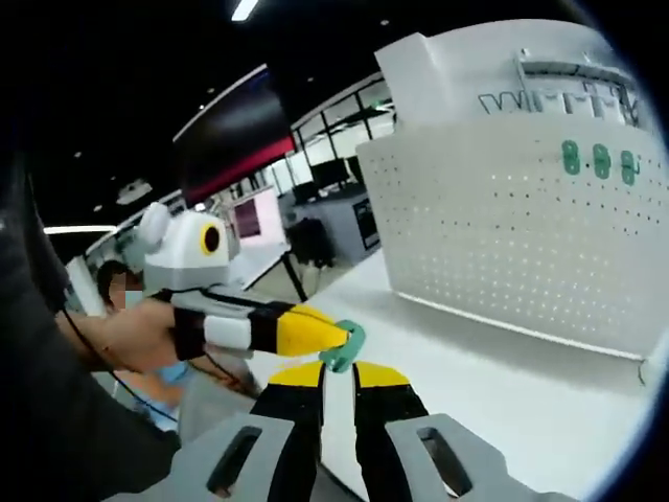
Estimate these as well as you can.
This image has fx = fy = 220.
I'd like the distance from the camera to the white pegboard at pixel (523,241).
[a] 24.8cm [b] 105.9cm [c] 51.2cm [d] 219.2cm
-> a
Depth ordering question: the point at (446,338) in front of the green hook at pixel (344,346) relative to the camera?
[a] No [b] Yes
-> a
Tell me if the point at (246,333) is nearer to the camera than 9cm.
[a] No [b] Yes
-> a
